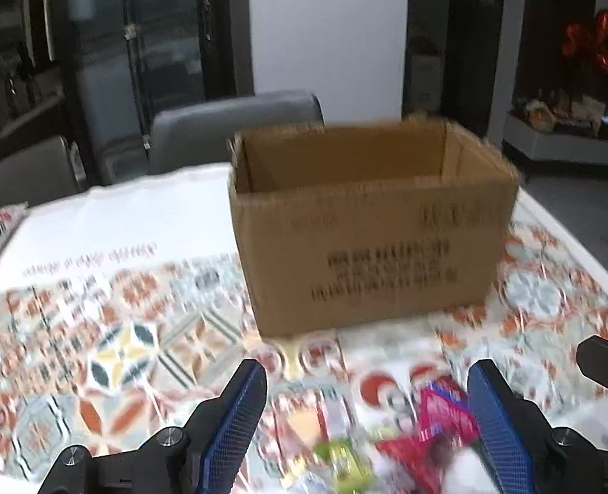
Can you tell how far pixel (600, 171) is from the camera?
Pixel (600, 171) lies at roughly 208.7 centimeters from the camera.
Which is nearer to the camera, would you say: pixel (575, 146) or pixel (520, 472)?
Comparing pixel (575, 146) with pixel (520, 472), the nearer to the camera is pixel (520, 472).
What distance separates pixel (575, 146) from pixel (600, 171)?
Taking depth into account, pixel (575, 146) and pixel (600, 171) are 52.2 centimeters apart.
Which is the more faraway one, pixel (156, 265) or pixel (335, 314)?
Comparing pixel (335, 314) and pixel (156, 265), the more distant object is pixel (156, 265).
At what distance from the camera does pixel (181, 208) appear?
In this image, the depth of pixel (181, 208) is roughly 56.5 centimeters.
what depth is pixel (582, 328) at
In this image, the depth of pixel (582, 328) is roughly 29.6 centimeters.
